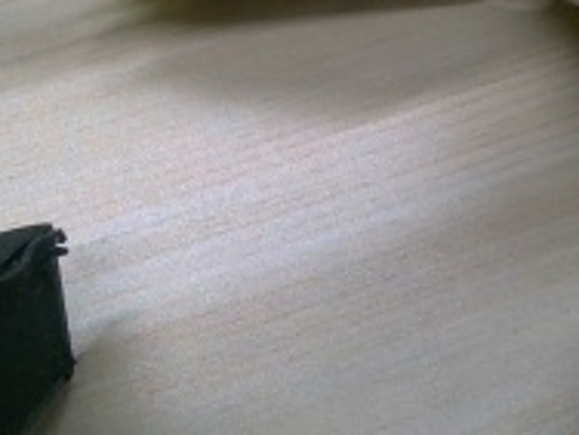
How far from the camera would you say the spot at (278,340) is in millimeters? Tell me briefly.
The depth of the spot at (278,340) is 99 mm.
How far from the camera would you say the spot at (44,103) is in millimeters? Tell me briefly.
The depth of the spot at (44,103) is 121 mm.
How far from the camera would you say the spot at (574,402) is in millimeters? Tell me briefly.
The depth of the spot at (574,402) is 92 mm.
How far from the camera would you say the spot at (380,430) is in millimeters? Tell me briefly.
The depth of the spot at (380,430) is 93 mm.
How far from the camera would you say the spot at (90,208) is in millimeters? Tell me briefly.
The depth of the spot at (90,208) is 111 mm.
How far from the camera would you say the spot at (263,279) is in millimeters? Tell me briefly.
The depth of the spot at (263,279) is 104 mm.
So is the spot at (411,103) further from the camera than 200 mm, would you say? Answer yes or no.
no
What is the distance between the spot at (380,430) and the spot at (90,208), measured point to point in millimeters? Tell me briefly.
The straight-line distance between the spot at (380,430) and the spot at (90,208) is 58 mm.
